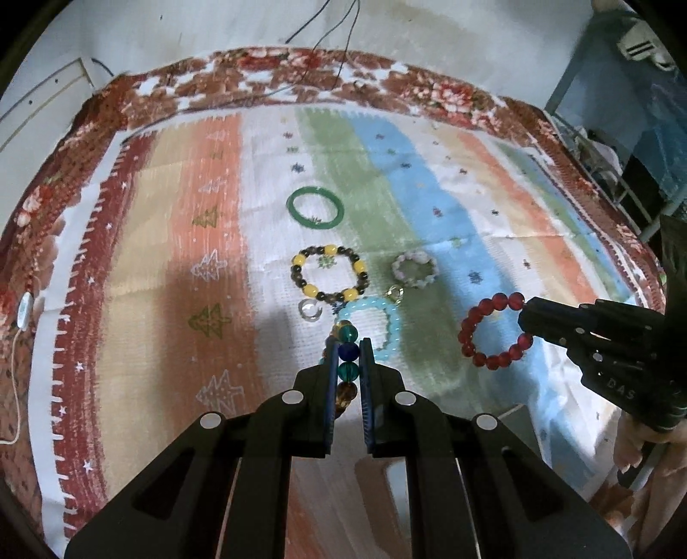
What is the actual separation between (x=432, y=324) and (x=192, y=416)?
255 mm

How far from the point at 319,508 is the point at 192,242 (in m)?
0.298

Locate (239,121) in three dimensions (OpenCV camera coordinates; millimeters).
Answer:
(-214, -322, 421)

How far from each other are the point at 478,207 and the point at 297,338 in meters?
0.385

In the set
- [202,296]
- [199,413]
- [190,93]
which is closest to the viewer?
[199,413]

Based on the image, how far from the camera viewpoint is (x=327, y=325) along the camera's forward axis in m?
0.251

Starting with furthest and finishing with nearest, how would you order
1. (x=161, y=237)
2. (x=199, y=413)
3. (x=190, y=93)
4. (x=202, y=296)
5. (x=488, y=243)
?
1. (x=190, y=93)
2. (x=488, y=243)
3. (x=161, y=237)
4. (x=202, y=296)
5. (x=199, y=413)

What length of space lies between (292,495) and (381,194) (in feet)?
1.260

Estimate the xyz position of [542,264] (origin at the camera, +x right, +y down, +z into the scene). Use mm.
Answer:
(359, -36, 387)

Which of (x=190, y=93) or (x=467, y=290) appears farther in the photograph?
(x=190, y=93)

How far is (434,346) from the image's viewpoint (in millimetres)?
262

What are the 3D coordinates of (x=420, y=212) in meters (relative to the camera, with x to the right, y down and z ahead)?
(0.108, -0.106, 0.371)

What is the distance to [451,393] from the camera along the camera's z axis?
0.778 feet

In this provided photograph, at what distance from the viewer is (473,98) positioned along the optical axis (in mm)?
726

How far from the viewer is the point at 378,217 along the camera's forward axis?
0.347 meters

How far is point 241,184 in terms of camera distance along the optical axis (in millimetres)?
329

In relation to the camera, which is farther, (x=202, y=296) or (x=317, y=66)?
(x=317, y=66)

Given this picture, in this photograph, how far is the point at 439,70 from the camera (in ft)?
2.500

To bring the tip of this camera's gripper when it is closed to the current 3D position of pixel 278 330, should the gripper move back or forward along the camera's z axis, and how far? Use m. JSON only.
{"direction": "forward", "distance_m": 0.106}

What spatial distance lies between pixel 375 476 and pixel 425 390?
0.096 metres

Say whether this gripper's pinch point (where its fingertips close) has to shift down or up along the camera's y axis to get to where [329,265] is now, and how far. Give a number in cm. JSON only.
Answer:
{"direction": "up", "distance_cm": 5.5}

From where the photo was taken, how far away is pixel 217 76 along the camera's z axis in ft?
1.654

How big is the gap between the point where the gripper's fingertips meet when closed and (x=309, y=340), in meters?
0.114

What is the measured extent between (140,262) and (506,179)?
73.9cm

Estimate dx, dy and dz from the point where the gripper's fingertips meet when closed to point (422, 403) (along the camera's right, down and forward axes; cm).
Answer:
(2.3, 0.2, -5.7)

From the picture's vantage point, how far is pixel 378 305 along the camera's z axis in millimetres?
269

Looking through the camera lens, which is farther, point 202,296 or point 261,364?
point 202,296
